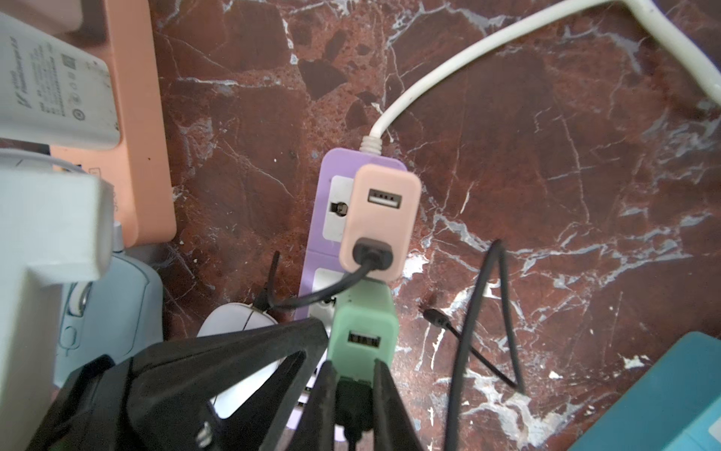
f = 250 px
Comparing how far the orange power strip at (136, 117) and the pink charger at (380, 218) are from the camera, the farther is the orange power strip.
When the pale blue mouse at (113, 309) and the black plug at (352, 406) are compared by distance to the camera, the closer is the black plug.
The camera sees the green charger at (365, 320) at a depth of 3.5 in.
